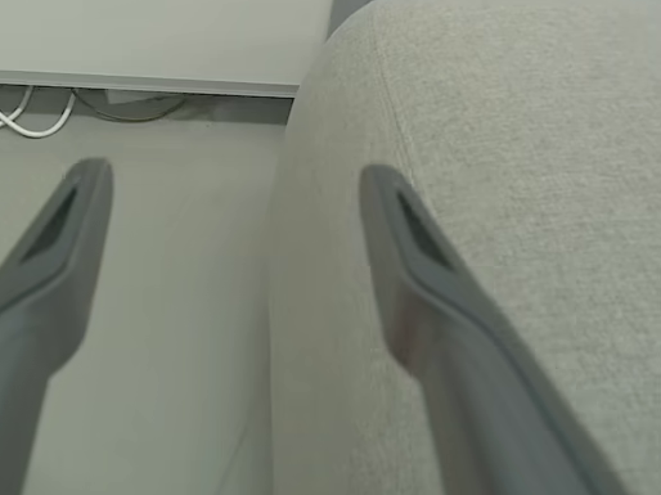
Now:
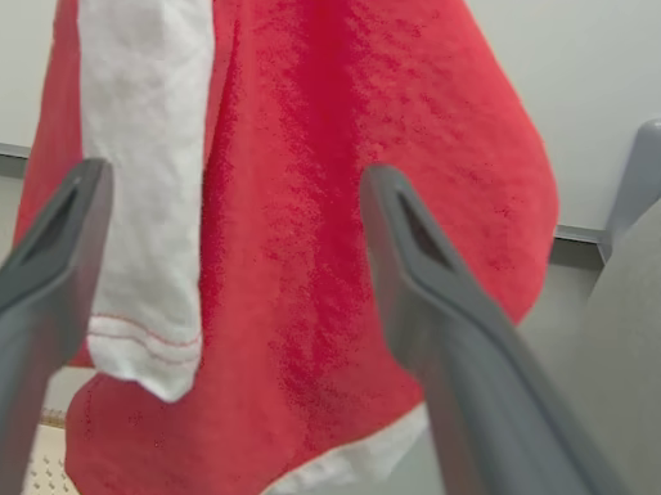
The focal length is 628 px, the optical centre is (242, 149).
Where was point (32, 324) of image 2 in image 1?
on the gripper
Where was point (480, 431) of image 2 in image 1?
on the gripper
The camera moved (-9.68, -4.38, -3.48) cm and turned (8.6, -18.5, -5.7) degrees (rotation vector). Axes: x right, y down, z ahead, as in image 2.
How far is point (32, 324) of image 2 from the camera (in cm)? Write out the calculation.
Same point in image 1: it moves with the camera, so can't triangulate
Depth by eye ≈ 7.5 cm
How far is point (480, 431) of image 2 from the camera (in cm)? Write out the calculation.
Same point in image 1: it moves with the camera, so can't triangulate
Depth by eye ≈ 6.3 cm
